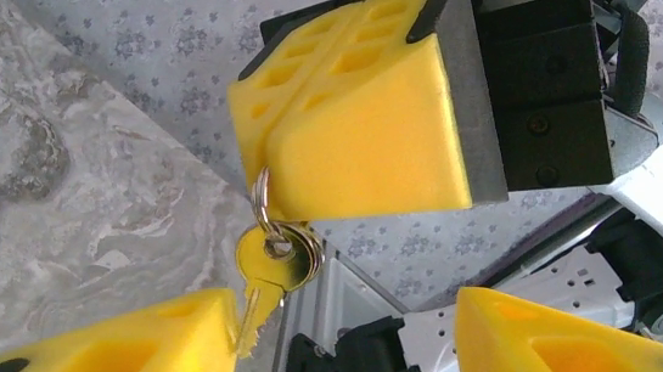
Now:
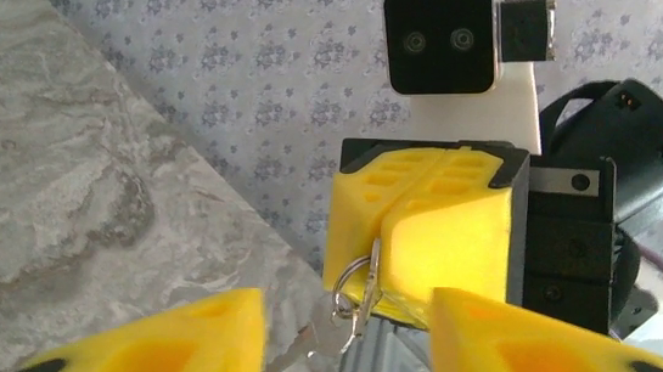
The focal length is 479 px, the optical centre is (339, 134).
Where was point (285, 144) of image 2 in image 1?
[212, 73]
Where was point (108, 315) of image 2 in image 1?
[27, 276]
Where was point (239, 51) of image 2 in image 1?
out of view
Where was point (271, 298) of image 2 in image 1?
[210, 236]
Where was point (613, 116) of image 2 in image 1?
moved
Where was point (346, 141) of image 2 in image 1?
moved
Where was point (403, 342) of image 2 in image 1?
[345, 265]
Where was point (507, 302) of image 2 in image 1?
moved
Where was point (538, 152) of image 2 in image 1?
moved
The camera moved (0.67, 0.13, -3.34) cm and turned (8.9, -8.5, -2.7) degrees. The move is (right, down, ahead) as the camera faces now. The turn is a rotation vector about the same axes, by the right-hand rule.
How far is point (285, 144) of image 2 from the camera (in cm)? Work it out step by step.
In image 1: (212, 73)
Lens distortion: small
Without the rotation = (212, 73) rotated by (-8.9, 8.5, 2.7) degrees = (288, 144)
Shift in x = 288 - 285 = 3 px, too small to triangulate
Depth by eye ≈ 72.8 cm
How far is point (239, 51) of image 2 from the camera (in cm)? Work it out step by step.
In image 1: out of view, so can't triangulate
Depth by eye ≈ 70.4 cm
